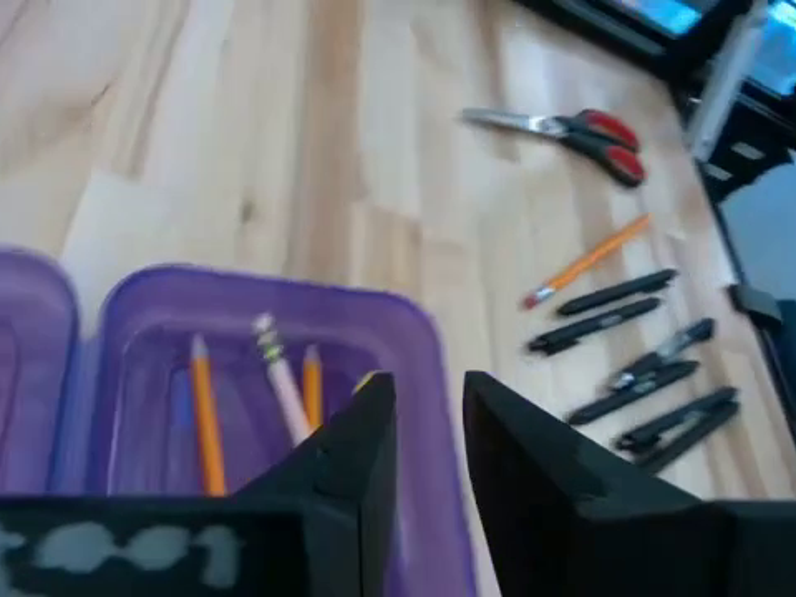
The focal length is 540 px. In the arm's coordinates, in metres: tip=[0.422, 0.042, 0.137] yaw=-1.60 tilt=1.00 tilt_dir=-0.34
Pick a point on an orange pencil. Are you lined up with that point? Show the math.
Orange pencil: pixel (639, 224)
Spot straight below the gripper: (268, 523)
Gap right in the image ≈ 0.274 m
Gap up in the image ≈ 0.249 m
Image right, in the arm's axes = (cos(yaw), sin(yaw)) = (cos(-1.60), sin(-1.60)) = (-0.029, -1.000)
Image up, in the arm's axes = (-sin(yaw), cos(yaw)) = (1.000, -0.029)
Move = gap right · image right + gap up · image up = 0.274 · (-0.029, -1.000) + 0.249 · (1.000, -0.029) = (0.241, -0.281) m
New position = tip + move = (0.422, 0.042) + (0.241, -0.281) = (0.663, -0.239) m
Length of the move = √(0.241² + (-0.281)²) = 0.370 m
Lined up (within 0.02 m)? 0.370 ≥ 0.02, so no
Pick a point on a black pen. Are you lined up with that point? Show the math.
Black pen: pixel (679, 370)
Spot straight below the gripper: (268, 523)
Gap right in the image ≈ 0.272 m
Gap up in the image ≈ 0.120 m
Image right, in the arm's axes = (cos(yaw), sin(yaw)) = (cos(-1.60), sin(-1.60)) = (-0.029, -1.000)
Image up, in the arm's axes = (-sin(yaw), cos(yaw)) = (1.000, -0.029)
Move = gap right · image right + gap up · image up = 0.272 · (-0.029, -1.000) + 0.120 · (1.000, -0.029) = (0.112, -0.275) m
New position = tip + move = (0.422, 0.042) + (0.112, -0.275) = (0.534, -0.233) m
Length of the move = √(0.112² + (-0.275)²) = 0.297 m
Lined up (within 0.02 m)? 0.297 ≥ 0.02, so no
